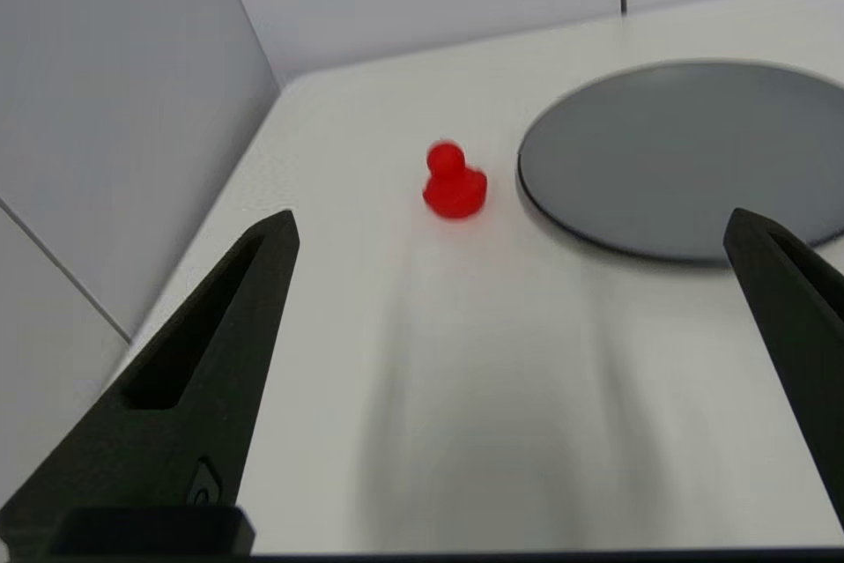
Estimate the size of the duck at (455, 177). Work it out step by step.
True size: about 4.8 cm
Opposite edges: (452, 218), (459, 147)
Size in pixels = sqrt((459 - 452)^2 + (218 - 147)^2) = 71 px
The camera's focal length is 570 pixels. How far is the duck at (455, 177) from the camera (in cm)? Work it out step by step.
Depth = focal length * true size / size in pixels = 570 * 4.8 / 71 = 38.5 cm
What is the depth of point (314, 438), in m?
0.279
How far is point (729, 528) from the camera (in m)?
0.213
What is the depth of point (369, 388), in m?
0.296
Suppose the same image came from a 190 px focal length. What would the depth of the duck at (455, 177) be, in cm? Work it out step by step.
Depth = focal length * true size / size in pixels = 190 * 4.8 / 71 = 12.8 cm
